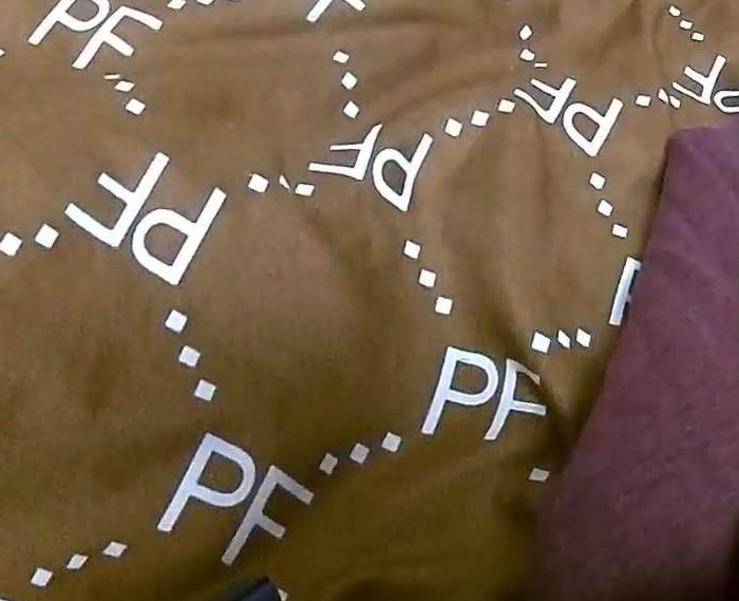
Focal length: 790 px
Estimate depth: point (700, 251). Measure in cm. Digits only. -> 20.4
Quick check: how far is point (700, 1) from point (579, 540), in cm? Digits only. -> 23.7
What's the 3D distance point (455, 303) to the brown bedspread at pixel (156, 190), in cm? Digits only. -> 8.8
